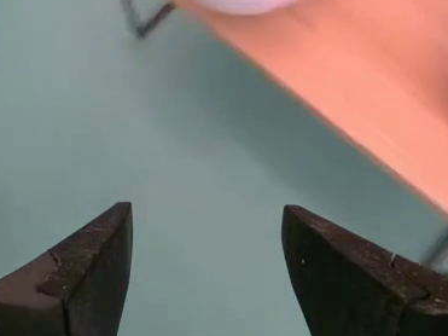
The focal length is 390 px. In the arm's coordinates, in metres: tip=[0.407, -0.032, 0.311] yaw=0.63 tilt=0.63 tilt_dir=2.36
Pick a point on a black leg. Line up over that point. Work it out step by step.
Black leg: at (139, 25)
Going straight down, the gripper lands at: (214, 246)
Gap right in the image ≈ -0.088 m
Gap up in the image ≈ 0.267 m
Image right, in the arm's axes = (cos(yaw), sin(yaw)) = (cos(0.63), sin(0.63)) = (0.808, 0.589)
Image up, in the arm's axes = (-sin(yaw), cos(yaw)) = (-0.589, 0.808)
Move = gap right * image right + gap up * image up = -0.088 * (0.808, 0.589) + 0.267 * (-0.589, 0.808) = (-0.228, 0.164) m
New position = tip + move = (0.407, -0.032) + (-0.228, 0.164) = (0.179, 0.132) m
Length of the move = sqrt((-0.228)^2 + 0.164^2) = 0.281 m
Lined up already (within 0.02 m)? 0.281 >= 0.02, so no
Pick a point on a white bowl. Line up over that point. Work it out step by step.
White bowl: at (238, 0)
Going straight down, the gripper lands at: (214, 246)
Gap right in the image ≈ 0.020 m
Gap up in the image ≈ 0.155 m
Image right, in the arm's axes = (cos(yaw), sin(yaw)) = (cos(0.63), sin(0.63)) = (0.808, 0.589)
Image up, in the arm's axes = (-sin(yaw), cos(yaw)) = (-0.589, 0.808)
Move = gap right * image right + gap up * image up = 0.020 * (0.808, 0.589) + 0.155 * (-0.589, 0.808) = (-0.075, 0.137) m
New position = tip + move = (0.407, -0.032) + (-0.075, 0.137) = (0.332, 0.105) m
Length of the move = sqrt((-0.075)^2 + 0.137^2) = 0.156 m
Lined up already (within 0.02 m)? 0.156 >= 0.02, so no
